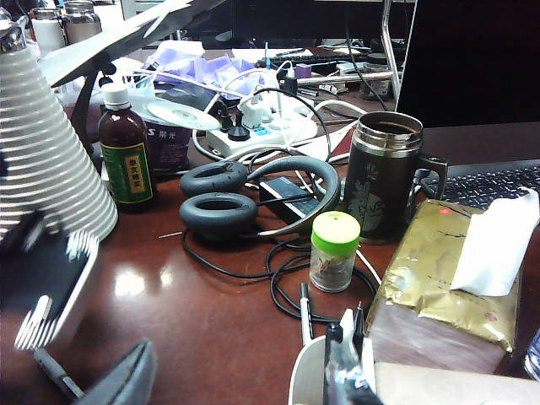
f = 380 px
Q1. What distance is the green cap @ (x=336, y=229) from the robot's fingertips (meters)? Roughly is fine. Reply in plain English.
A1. Straight-line range from the fingertips to the green cap @ (x=336, y=229): 0.32 meters.

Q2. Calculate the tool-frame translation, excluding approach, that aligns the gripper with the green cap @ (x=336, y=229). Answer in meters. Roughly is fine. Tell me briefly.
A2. Move 0.07 meters right and 0.15 meters down.

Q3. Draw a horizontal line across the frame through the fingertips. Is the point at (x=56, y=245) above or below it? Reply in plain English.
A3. The point at (x=56, y=245) appears above the fingertips in the frame.

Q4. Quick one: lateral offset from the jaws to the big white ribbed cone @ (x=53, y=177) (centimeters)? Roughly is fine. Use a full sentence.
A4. The arm's lateral step to align the jaws with the big white ribbed cone @ (x=53, y=177) is 25 centimeters left.

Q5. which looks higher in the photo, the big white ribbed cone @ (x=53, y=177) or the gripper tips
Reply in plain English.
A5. In the photo, the big white ribbed cone @ (x=53, y=177) appears higher than the gripper tips.

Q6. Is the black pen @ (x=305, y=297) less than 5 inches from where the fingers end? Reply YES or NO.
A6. NO

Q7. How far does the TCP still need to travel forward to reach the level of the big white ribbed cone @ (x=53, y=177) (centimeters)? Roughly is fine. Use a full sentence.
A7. The forward offset of the big white ribbed cone @ (x=53, y=177) from the gripper's fingertips along the approach axis is 32 centimeters.

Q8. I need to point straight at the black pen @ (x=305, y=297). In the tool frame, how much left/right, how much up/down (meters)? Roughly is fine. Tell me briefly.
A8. Move 0.04 meters right and 0.22 meters down.

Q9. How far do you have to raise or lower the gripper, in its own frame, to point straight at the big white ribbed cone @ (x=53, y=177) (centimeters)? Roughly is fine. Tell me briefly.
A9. Move 12 centimeters down.

